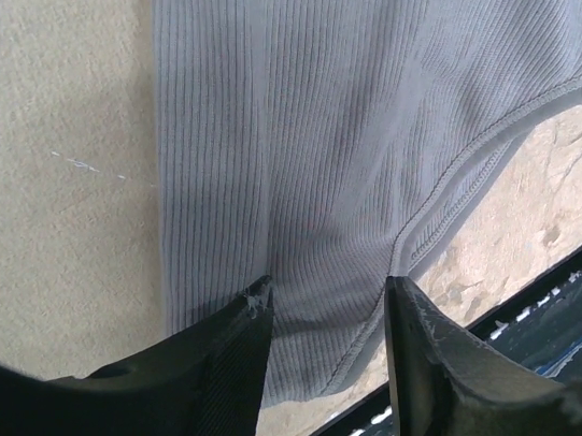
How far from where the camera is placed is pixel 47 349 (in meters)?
0.134

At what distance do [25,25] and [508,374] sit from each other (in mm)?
114

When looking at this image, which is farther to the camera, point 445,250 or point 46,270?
point 445,250

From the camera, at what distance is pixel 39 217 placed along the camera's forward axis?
4.67 inches

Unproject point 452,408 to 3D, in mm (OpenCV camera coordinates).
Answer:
(23, 28, 65)

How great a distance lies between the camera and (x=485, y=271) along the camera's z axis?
0.209 metres

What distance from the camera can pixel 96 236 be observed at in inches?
4.96

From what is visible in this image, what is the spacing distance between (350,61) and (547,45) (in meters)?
0.079

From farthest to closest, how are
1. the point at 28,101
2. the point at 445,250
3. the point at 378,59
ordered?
the point at 445,250, the point at 378,59, the point at 28,101

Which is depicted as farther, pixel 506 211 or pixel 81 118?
pixel 506 211

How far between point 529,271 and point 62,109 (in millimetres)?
217

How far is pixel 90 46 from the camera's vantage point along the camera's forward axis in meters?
0.107

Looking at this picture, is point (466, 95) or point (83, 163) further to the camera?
point (466, 95)

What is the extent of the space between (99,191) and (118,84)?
0.088ft

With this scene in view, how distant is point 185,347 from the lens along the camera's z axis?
9.3 centimetres

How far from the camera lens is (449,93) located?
0.155m

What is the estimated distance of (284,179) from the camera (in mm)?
142

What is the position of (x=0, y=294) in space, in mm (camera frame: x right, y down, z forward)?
(-69, 18, 123)

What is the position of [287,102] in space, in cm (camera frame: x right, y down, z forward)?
(0.0, -3.3, 13.2)

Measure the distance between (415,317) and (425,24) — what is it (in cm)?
9.1

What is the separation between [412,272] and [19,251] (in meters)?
0.129

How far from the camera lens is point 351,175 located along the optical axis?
15.0 centimetres

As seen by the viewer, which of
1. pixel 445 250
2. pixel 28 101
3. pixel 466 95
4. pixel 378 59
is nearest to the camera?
pixel 28 101
